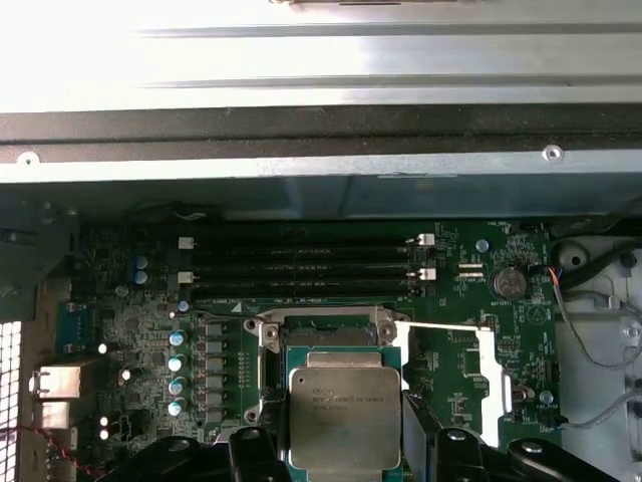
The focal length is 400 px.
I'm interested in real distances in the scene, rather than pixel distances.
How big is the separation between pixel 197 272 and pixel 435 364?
0.158m

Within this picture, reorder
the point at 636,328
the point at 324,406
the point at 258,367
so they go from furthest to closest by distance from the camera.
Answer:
the point at 636,328, the point at 258,367, the point at 324,406

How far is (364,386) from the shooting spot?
144 millimetres

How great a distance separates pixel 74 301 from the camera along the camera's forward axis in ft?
0.801

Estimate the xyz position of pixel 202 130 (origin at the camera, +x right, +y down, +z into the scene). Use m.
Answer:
(-0.031, -0.030, 0.103)

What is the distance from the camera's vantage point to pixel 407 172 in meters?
0.103

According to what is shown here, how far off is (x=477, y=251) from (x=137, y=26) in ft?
0.935

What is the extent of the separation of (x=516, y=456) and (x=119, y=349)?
22.8cm

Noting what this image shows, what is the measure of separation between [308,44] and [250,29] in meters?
0.043

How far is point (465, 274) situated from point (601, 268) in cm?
9.8

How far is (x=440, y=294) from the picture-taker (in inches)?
9.79

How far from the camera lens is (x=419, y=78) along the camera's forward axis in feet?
0.921

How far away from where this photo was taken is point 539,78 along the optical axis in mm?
280

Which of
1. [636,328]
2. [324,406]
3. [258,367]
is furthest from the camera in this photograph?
[636,328]

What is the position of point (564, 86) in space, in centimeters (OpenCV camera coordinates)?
(17.4, -11.3, 28.0)

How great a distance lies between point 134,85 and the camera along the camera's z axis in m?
0.281

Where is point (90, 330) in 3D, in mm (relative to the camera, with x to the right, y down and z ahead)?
(-144, 53, 245)

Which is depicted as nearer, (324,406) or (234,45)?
(324,406)

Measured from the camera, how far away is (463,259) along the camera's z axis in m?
0.250

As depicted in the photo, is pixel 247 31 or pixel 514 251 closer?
pixel 514 251

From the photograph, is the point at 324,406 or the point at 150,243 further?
the point at 150,243

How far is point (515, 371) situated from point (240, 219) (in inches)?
7.74

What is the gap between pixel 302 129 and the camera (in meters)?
0.102
